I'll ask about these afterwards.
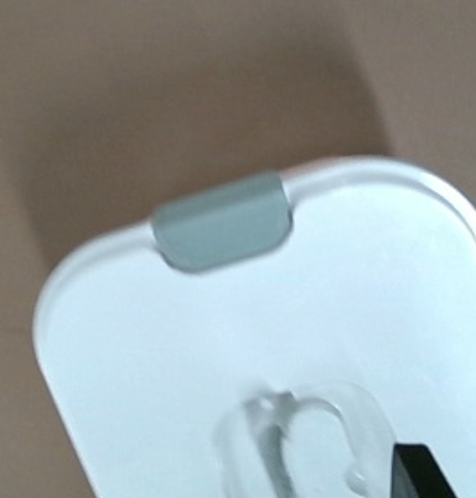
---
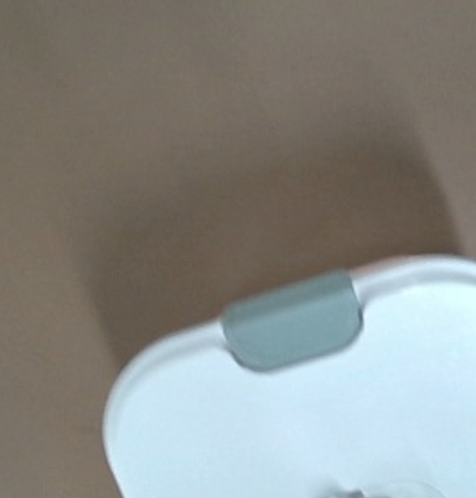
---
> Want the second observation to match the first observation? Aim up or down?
down
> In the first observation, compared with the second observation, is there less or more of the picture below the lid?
more
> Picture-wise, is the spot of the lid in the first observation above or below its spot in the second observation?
above
